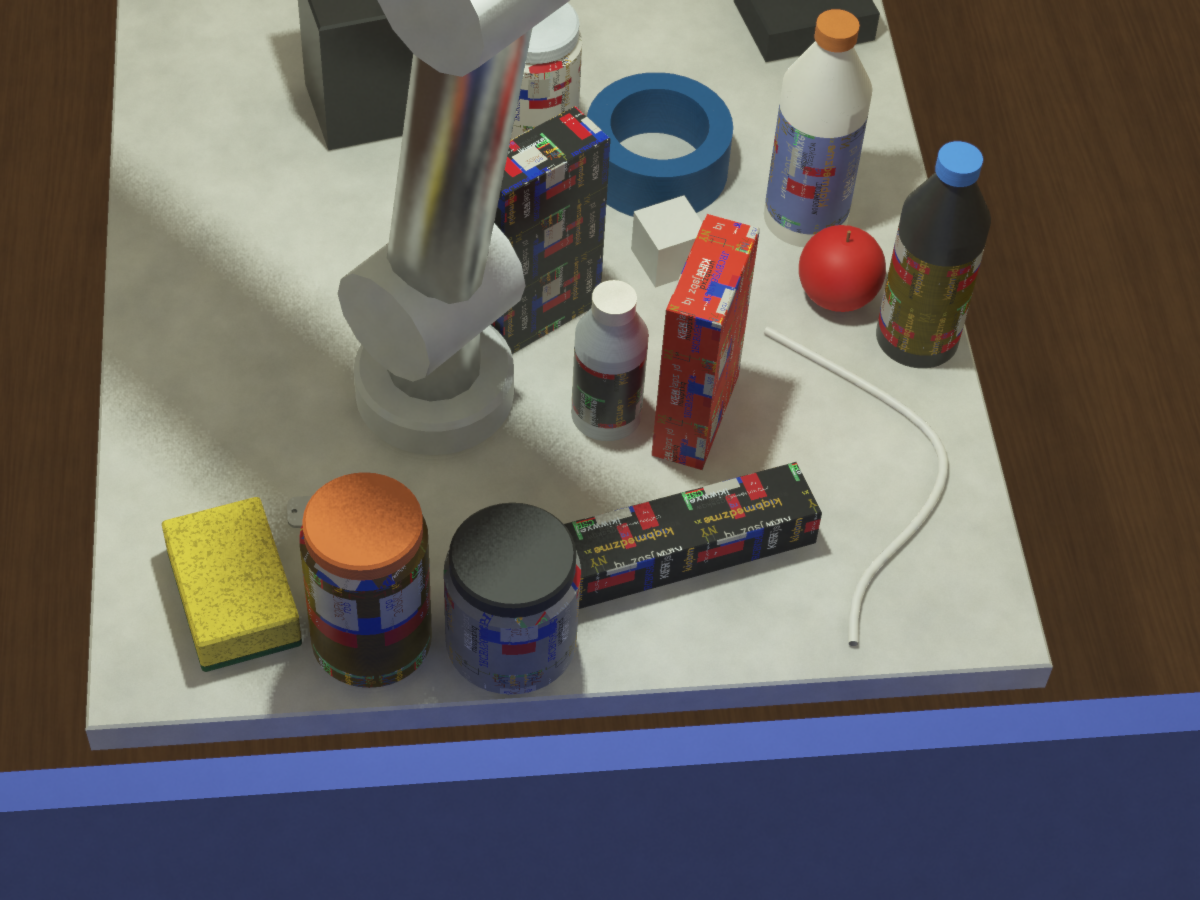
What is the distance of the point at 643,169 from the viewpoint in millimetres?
1675

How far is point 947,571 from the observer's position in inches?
60.04

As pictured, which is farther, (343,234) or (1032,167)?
(1032,167)

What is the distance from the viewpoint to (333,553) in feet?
4.412

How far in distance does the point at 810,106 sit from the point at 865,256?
0.117 meters

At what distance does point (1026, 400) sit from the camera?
2824mm

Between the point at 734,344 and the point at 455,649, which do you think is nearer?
the point at 455,649

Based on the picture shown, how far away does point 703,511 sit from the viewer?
4.923 ft

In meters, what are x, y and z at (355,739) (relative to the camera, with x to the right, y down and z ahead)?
(-0.273, 0.324, 2.492)

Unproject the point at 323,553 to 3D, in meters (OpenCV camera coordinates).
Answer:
(-0.167, 0.062, 1.345)

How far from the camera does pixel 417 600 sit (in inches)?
54.90

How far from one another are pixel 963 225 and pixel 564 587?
386 millimetres

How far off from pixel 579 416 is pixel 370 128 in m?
0.322

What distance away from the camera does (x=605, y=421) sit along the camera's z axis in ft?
5.124

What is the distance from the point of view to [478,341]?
1.536m

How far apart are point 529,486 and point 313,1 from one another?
16.00 inches

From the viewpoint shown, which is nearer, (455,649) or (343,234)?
(455,649)
